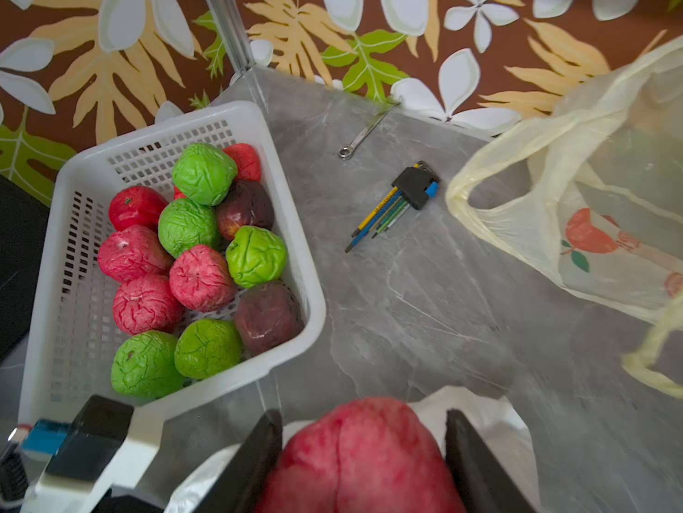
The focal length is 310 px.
Q: I'd like to know the distance between the red apple @ (361, 469) and pixel (658, 491). [meters]
A: 0.378
Q: Please tell me the depth of the red apple @ (361, 469) as seen from the camera. [meters]
A: 0.074
Q: Which is closer to the camera if you compare pixel (306, 475) and pixel (349, 118)?
A: pixel (306, 475)
Q: What's the camera depth reading for pixel (658, 491)? [meters]
A: 0.268
